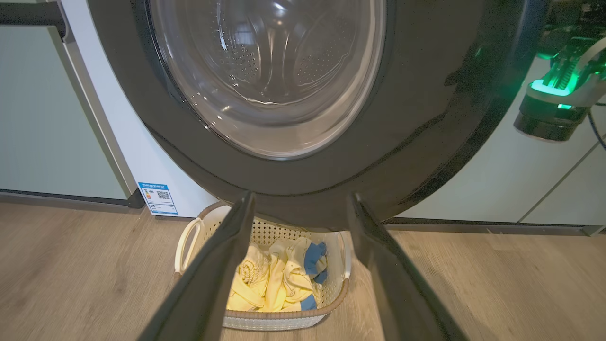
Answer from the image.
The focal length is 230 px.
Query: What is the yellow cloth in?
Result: A cream basket on the floor.
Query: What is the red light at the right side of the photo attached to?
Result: The light is green, on a robot part.
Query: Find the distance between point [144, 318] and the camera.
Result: 447 mm
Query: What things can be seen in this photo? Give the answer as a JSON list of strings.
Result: ["washing machine", "laundry basket", "yellow cloth", "blue cloth", "blue and white label", "gripper fingers", "robot part with a green light", "cabinets", "wood floor"]
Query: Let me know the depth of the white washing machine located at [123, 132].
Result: 437 mm
